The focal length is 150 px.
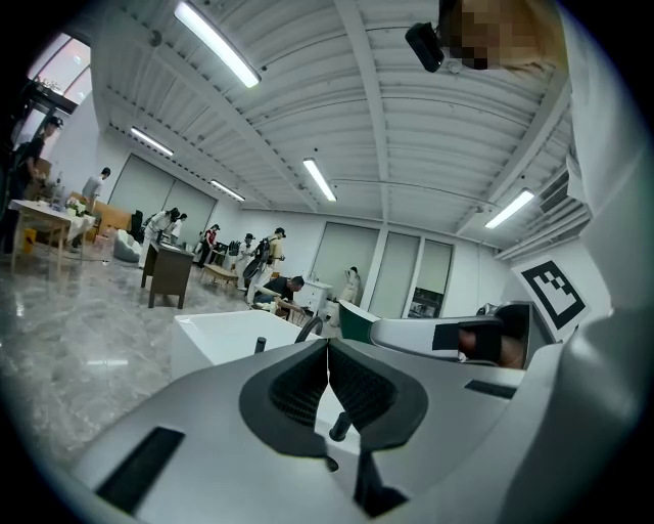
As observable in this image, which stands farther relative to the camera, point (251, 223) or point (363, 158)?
point (251, 223)

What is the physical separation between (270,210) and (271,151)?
295.7cm

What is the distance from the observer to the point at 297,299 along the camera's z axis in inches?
145.05

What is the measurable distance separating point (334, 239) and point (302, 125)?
9.557 feet

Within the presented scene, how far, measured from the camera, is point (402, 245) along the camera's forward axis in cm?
362.2

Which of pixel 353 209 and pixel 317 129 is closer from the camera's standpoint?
pixel 317 129

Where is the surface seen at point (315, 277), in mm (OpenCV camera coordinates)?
(-289, 396, 4167)

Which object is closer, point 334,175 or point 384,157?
point 384,157

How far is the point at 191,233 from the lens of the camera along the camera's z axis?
13.618 feet

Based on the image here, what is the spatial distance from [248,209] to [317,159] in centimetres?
405.5

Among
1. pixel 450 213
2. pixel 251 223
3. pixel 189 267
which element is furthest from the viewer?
pixel 251 223

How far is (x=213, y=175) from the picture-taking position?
3576 mm

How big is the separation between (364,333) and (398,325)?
233.9 centimetres

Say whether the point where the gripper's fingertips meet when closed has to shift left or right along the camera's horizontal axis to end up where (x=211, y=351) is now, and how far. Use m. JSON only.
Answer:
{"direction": "left", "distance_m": 0.481}

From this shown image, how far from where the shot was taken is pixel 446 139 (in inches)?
49.76

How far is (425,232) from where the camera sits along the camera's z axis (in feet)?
11.154

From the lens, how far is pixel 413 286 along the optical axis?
3324 millimetres

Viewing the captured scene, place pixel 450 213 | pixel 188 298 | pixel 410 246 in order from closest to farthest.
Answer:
1. pixel 188 298
2. pixel 450 213
3. pixel 410 246

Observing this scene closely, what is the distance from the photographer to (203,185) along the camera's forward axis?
3998 mm

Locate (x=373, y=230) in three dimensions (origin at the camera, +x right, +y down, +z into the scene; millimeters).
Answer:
(1266, -866, 3957)

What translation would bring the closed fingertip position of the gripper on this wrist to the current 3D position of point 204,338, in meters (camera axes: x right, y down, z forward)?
(-0.568, 0.294, 0.456)

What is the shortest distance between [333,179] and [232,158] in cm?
243.8

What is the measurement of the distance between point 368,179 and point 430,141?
4.334 ft

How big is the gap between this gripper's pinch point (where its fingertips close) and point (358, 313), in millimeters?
2415

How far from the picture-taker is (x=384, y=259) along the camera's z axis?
12.192 feet

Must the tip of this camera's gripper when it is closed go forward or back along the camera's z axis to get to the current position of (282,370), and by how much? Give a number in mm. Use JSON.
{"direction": "back", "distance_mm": 27}

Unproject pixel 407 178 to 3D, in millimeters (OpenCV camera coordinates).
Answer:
(1364, -1423, 2227)
